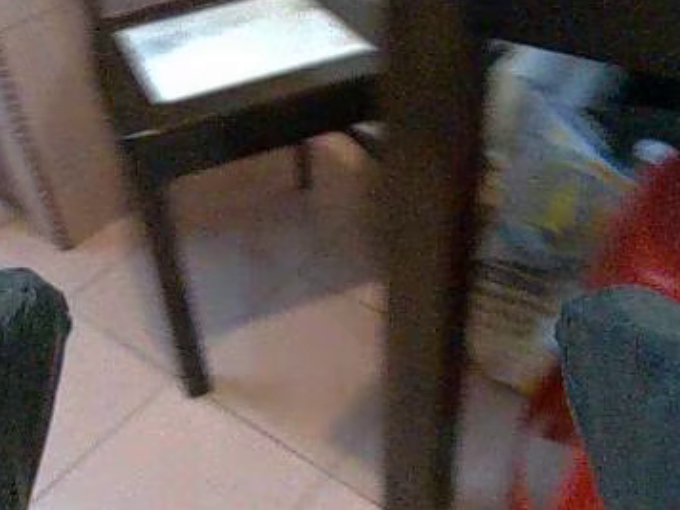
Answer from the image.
Input: When you look at this photo, can you tell me which of the two, point (16, 426) or point (425, 482), is positioned farther away from the camera that took it? Answer in a sentence.
Output: Of point (16, 426) and point (425, 482), the one with the larger depth is point (425, 482).
Input: How far do you reckon point (295, 48) is from point (71, 12) (mm)? Answer in a sentence.
Output: Point (295, 48) and point (71, 12) are 419 mm apart.
Input: As seen in the photo, which lies farther from the camera: point (2, 134) or point (295, 48)? Answer in a sentence.
Output: Measured from the camera, the farther of point (2, 134) and point (295, 48) is point (2, 134).
Input: Judging from the image, how far is point (176, 371) from point (425, 482) (mm)? Answer in a sentence.
Output: distance from point (176, 371) to point (425, 482) is roughly 411 mm
